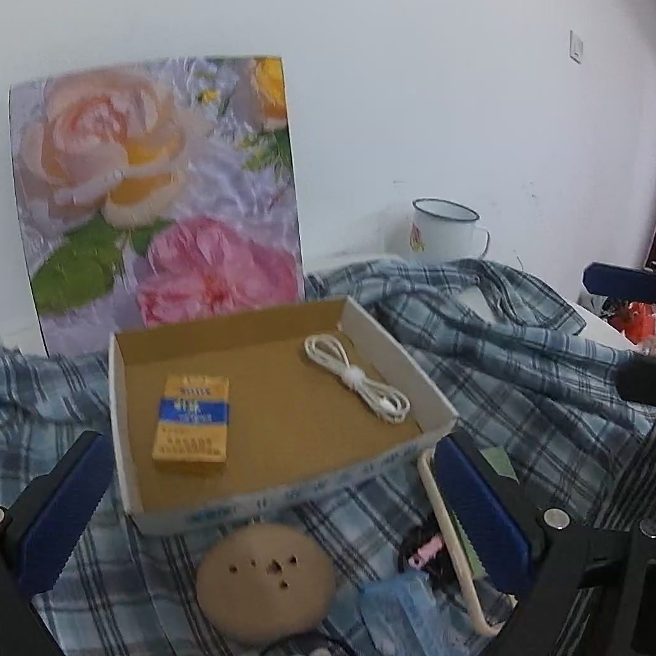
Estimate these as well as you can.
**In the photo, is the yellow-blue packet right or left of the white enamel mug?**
left

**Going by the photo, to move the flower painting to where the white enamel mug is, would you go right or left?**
right

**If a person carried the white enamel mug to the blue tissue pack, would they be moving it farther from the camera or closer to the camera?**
closer

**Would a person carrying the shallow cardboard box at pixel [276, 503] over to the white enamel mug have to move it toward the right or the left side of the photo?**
right

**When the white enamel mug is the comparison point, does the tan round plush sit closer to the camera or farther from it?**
closer

